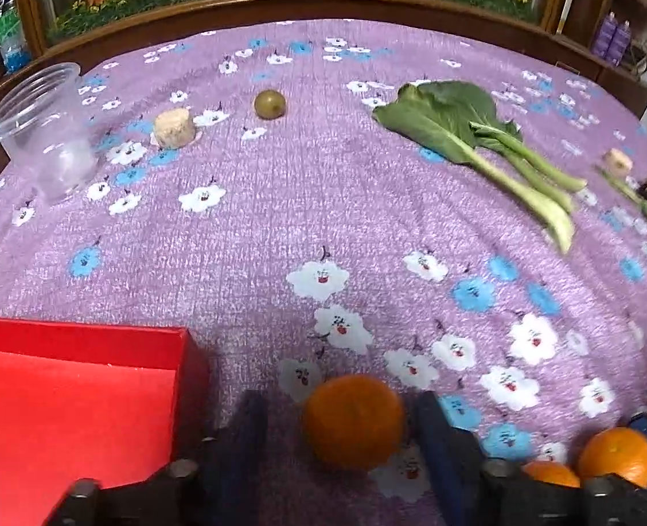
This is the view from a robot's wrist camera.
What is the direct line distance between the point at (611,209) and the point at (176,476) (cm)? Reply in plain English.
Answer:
Straight line: 32.3 centimetres.
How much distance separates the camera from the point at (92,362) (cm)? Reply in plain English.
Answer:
12.5 centimetres, roughly.
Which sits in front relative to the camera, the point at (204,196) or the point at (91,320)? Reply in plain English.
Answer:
I'd say the point at (91,320).
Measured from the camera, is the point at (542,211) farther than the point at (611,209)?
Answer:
no
